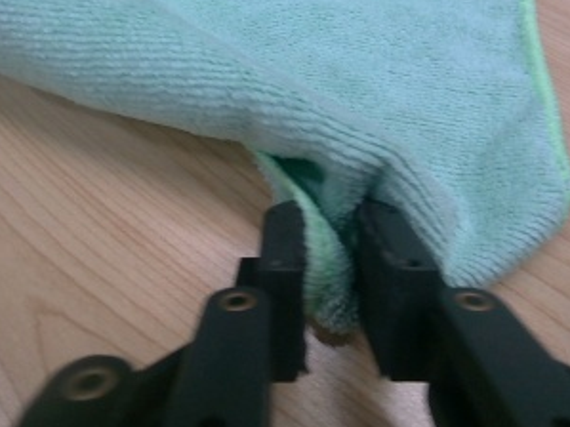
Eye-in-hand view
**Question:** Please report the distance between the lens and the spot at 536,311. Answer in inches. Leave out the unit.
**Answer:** 4.2

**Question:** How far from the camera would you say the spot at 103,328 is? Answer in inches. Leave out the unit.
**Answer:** 4.2

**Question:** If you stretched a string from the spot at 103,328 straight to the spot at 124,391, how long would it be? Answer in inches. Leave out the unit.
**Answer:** 2.3

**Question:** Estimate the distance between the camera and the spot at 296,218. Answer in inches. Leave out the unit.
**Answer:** 3.5

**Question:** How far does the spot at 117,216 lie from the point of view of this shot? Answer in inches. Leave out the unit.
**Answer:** 4.9

